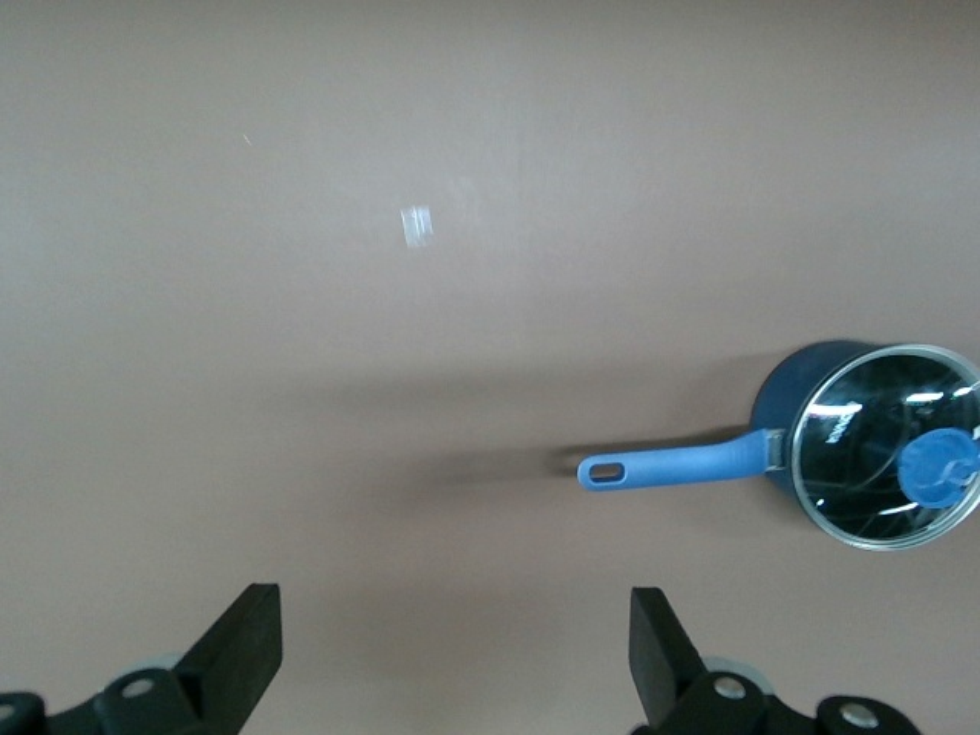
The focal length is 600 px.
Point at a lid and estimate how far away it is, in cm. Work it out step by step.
Position in the image: (885, 481)
Edges: (885, 348), (885, 547)
Size in the image = 547 - 348 = 199 px
True size ~ 16.8 cm
Depth = focal length * true size / size in the image = 600 * 16.8 / 199 = 50.7 cm
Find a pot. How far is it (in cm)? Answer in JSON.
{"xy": [865, 429], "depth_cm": 46.6}
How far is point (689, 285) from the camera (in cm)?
53.1
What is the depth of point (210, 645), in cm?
11.9
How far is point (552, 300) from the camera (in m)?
0.529
